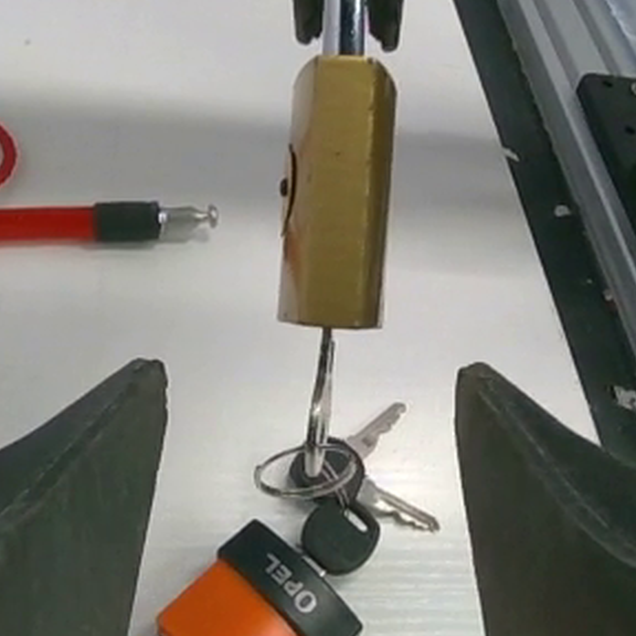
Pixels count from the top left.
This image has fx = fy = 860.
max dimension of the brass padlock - 3.9 cm
